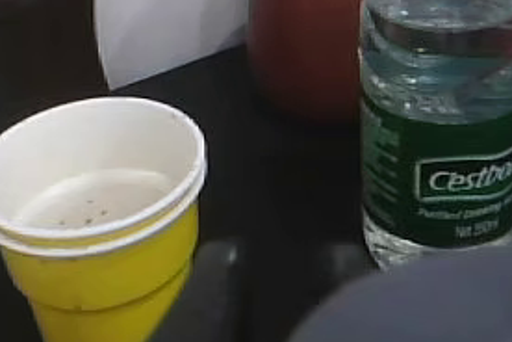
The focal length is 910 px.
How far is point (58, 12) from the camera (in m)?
0.34
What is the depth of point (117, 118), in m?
0.30
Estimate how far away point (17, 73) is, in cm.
34.8
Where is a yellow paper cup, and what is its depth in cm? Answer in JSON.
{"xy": [84, 190], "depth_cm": 29.2}
